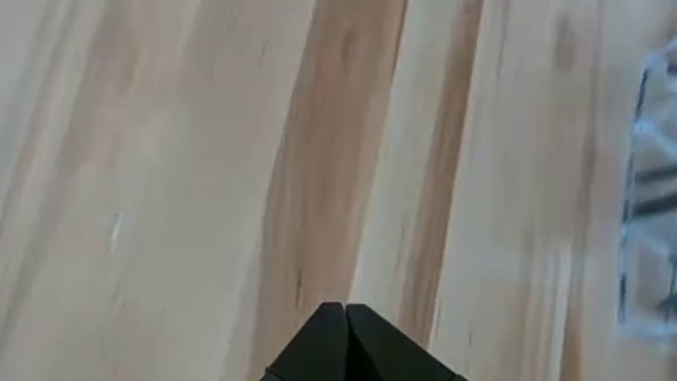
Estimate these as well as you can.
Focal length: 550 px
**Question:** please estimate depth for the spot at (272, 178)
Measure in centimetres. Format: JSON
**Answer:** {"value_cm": 20.4}

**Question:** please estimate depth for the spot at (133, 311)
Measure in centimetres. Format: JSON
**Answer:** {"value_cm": 16.7}

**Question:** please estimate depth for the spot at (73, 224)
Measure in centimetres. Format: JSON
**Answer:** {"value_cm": 16.3}

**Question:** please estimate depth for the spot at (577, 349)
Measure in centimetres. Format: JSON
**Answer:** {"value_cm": 28.1}

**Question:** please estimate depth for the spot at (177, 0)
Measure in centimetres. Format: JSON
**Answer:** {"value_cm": 19.7}

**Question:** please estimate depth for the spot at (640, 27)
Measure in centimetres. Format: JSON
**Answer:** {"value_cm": 37.1}

